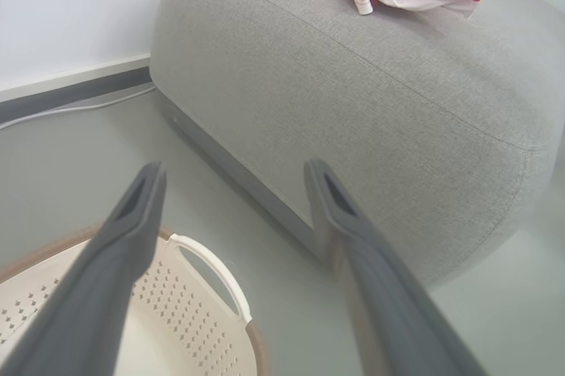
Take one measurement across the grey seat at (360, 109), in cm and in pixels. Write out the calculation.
True span ≈ 54.9 cm
Edge pixels: (151, 72), (557, 145)
Span in the image = √((557 − 151)² + (145 − 72)²) = 413 px
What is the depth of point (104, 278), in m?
0.069
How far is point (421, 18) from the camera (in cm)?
42.2
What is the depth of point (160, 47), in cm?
55.5
